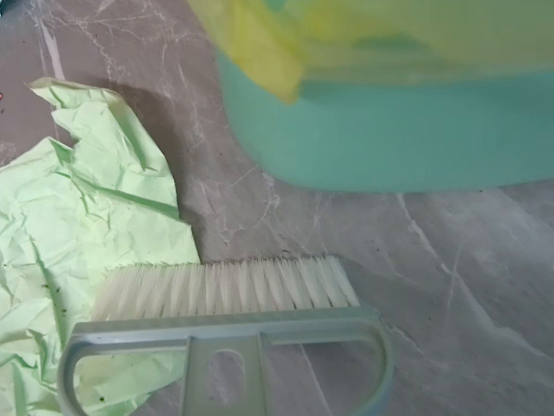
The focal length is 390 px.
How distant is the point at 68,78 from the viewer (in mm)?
208

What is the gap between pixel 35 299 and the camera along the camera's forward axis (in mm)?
159

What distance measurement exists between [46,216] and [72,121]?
4.4 centimetres

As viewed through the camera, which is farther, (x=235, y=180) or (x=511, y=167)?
(x=235, y=180)

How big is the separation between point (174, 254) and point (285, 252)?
0.166 feet

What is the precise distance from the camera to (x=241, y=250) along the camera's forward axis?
180 mm

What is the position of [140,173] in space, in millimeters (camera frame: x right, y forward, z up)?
(-64, 173, 15)

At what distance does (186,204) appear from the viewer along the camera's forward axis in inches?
7.33

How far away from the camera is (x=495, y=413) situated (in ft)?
0.543

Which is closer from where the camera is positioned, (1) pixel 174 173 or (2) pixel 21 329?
(2) pixel 21 329

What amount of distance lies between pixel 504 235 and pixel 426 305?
0.049 meters

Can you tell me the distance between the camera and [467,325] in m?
0.177

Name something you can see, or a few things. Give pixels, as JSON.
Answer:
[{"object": "white-bristled brush", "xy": [225, 323]}]

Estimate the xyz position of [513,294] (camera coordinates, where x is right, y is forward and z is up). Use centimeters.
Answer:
(10.0, 18.3, -3.6)

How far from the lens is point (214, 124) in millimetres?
203

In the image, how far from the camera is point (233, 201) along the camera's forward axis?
0.188 metres
